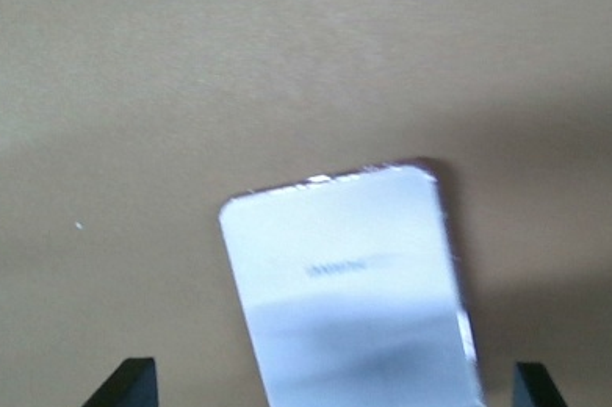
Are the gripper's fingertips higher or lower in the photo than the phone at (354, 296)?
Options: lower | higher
lower
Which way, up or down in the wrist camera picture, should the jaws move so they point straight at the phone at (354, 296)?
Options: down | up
up
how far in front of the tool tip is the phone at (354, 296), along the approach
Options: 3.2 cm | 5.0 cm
3.2 cm
